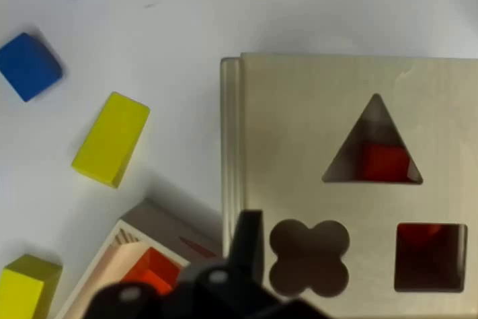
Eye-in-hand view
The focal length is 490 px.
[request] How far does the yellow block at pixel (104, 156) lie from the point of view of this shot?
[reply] 13.4 in.
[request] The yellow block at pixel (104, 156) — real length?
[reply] 2.4 in.
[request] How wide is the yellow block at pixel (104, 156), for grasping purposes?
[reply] 1.2 in.
